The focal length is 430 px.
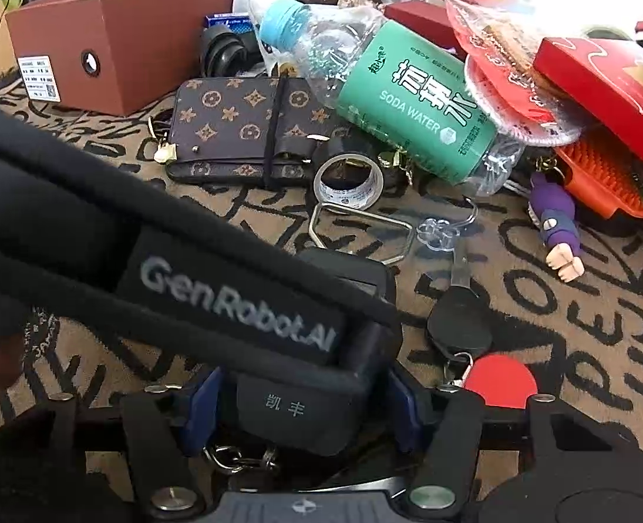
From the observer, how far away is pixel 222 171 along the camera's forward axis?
241mm

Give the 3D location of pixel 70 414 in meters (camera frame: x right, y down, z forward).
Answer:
(-0.051, 0.031, 0.075)

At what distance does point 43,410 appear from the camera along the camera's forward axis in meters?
0.074

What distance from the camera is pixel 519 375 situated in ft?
0.502

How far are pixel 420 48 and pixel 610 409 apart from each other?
0.186m

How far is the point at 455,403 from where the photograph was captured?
89mm

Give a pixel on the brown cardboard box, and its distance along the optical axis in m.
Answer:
[104, 43], 0.272 m

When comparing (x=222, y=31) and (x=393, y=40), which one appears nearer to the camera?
(x=393, y=40)

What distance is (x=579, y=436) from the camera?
2.88 inches

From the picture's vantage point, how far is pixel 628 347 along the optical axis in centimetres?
16.3

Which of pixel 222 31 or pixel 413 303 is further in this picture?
pixel 222 31

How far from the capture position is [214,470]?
13.0cm

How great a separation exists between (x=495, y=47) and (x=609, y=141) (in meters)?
0.081

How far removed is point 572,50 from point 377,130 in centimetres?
11.1

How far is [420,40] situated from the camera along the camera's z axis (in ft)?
0.644

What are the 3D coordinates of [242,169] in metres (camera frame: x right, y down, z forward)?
(-0.045, -0.052, 0.241)

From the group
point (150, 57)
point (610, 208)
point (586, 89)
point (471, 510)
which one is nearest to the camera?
point (471, 510)

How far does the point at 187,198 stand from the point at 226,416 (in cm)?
15.3

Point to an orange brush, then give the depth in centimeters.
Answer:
(608, 178), 19.1 centimeters
